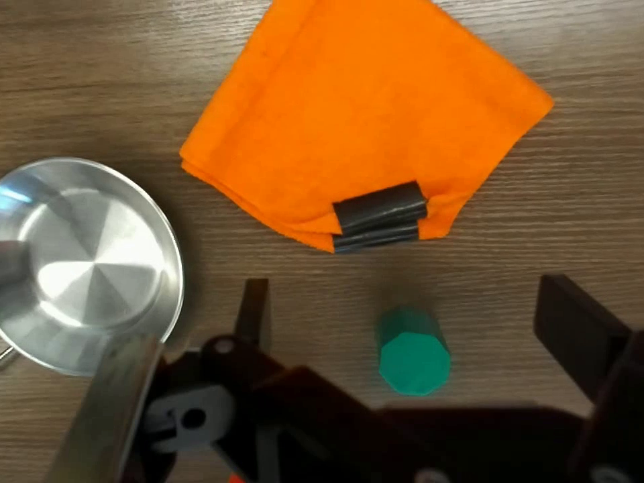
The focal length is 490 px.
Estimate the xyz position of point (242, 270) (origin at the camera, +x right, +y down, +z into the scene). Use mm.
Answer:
(-52, 19, 320)

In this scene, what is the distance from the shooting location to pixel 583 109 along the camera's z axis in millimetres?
282

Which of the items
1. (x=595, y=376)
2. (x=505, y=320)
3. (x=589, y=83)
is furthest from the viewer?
(x=505, y=320)

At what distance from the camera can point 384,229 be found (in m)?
0.289

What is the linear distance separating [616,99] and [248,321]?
0.260 metres

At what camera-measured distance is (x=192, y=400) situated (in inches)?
4.38

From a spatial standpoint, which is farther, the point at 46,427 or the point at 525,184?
the point at 46,427

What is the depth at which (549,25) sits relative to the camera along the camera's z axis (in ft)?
0.899

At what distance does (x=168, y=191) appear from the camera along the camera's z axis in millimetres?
314

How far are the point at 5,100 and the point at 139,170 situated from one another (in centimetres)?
9.4

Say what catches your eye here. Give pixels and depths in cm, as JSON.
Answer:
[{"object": "black clip", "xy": [381, 215], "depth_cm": 28.0}]

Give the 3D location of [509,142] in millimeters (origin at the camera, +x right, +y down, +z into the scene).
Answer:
(107, -56, 281)

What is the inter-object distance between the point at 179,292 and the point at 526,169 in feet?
0.723

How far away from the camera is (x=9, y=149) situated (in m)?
0.316

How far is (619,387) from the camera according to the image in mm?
92

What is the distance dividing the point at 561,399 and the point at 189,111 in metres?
0.298

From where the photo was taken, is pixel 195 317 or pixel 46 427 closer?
pixel 195 317

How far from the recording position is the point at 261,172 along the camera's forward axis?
291mm
